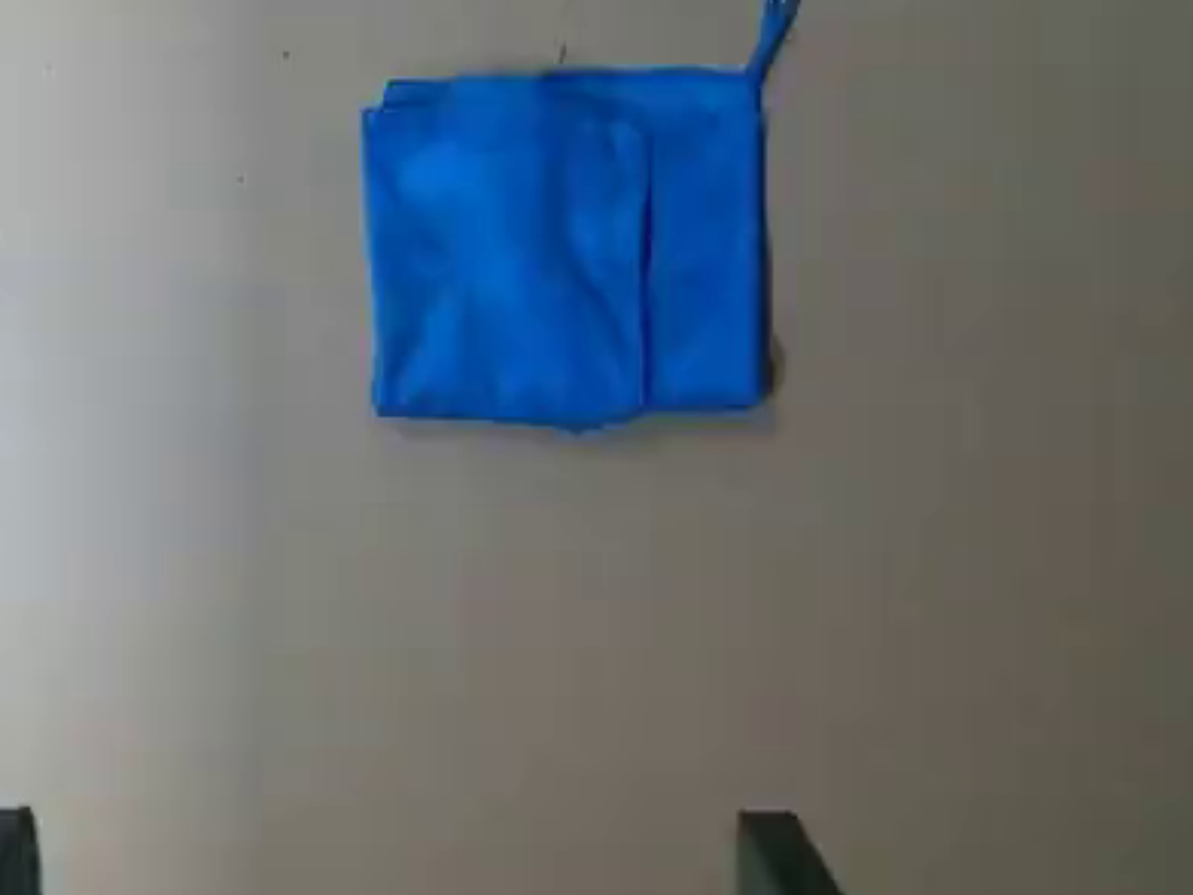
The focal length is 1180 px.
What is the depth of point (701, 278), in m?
0.509
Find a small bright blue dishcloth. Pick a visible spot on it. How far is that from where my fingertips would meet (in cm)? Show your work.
Where the fingertips would meet: at (396, 823), depth ~ 15.6 cm
Small bright blue dishcloth: at (567, 220), depth ~ 50.3 cm
Forward = object depth - fingertip depth = 50.3 - 15.6 = 34.7 cm
Right of the fingertips ~ 5.4 cm
Down from the fingertips ~ -13.5 cm
Distance = sqrt(forward**2 + right**2 + down**2) = sqrt(34.7**2 + 5.4**2 + (-13.5)**2) = 37.6 cm
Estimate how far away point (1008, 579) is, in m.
0.534
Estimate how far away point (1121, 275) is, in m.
0.505
